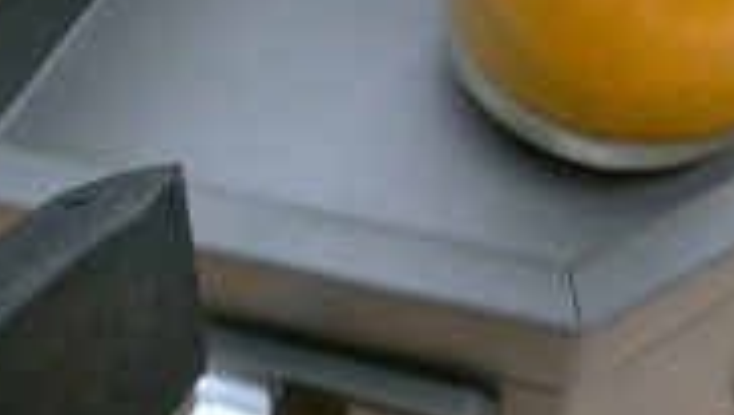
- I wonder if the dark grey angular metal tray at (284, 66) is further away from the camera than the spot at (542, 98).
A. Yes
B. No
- A. Yes
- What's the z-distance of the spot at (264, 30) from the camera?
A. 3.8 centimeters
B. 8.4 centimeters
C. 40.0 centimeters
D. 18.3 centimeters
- D. 18.3 centimeters
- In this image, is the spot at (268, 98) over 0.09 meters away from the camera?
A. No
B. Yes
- B. Yes
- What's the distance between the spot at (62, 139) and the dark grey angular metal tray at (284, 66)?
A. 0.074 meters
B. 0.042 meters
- B. 0.042 meters
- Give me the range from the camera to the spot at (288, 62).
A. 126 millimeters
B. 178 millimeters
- B. 178 millimeters
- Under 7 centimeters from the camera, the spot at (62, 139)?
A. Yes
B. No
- B. No
